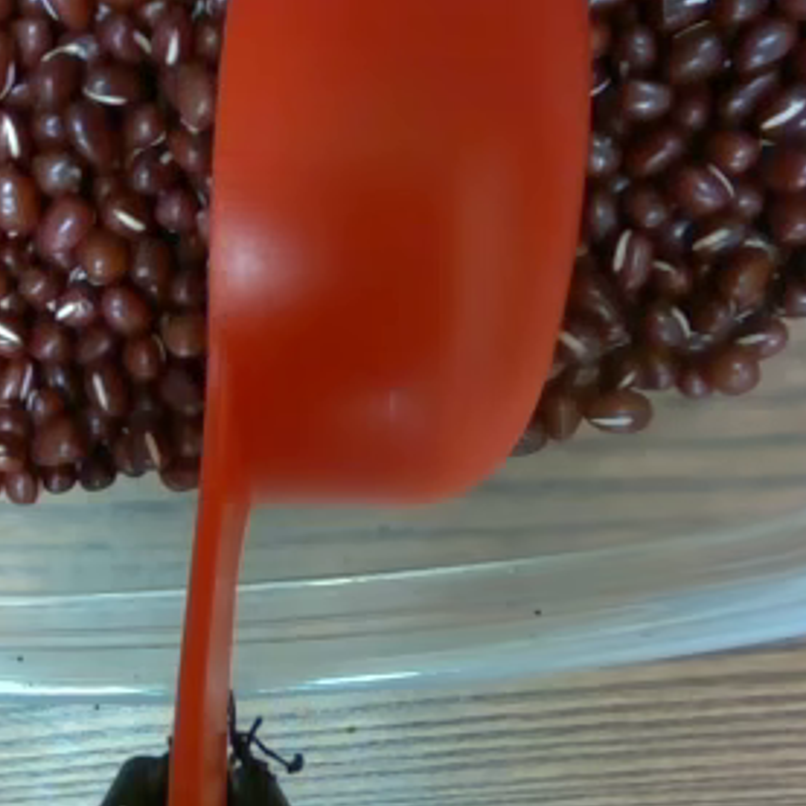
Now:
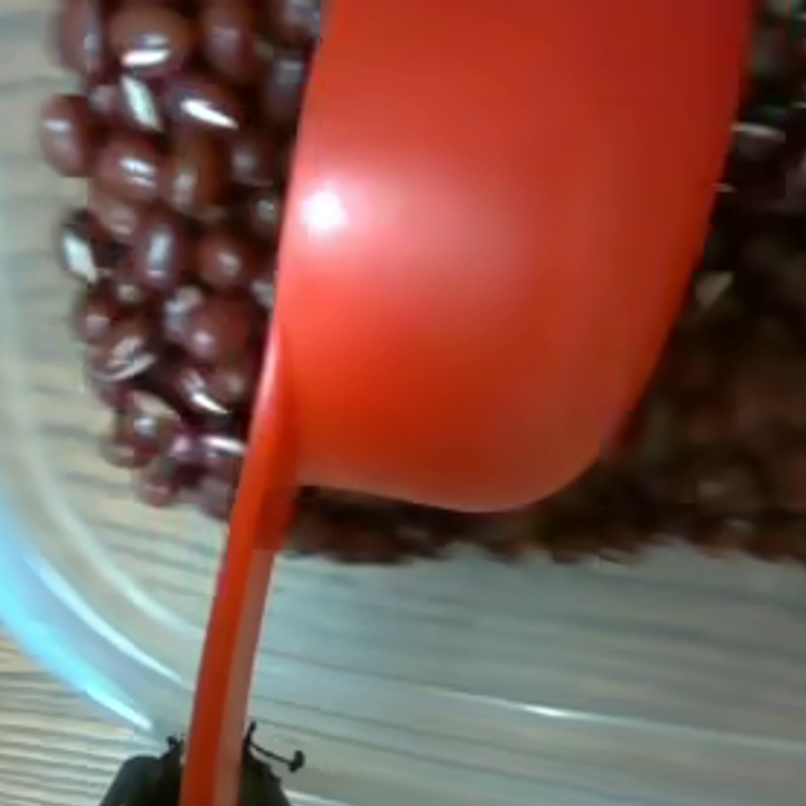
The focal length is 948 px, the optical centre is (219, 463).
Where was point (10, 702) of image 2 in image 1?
out of view
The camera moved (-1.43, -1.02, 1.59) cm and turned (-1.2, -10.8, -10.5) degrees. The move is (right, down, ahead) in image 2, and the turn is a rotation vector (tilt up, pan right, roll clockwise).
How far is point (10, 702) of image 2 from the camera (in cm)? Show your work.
In image 1: out of view, so can't triangulate
Depth by eye: about 20.8 cm
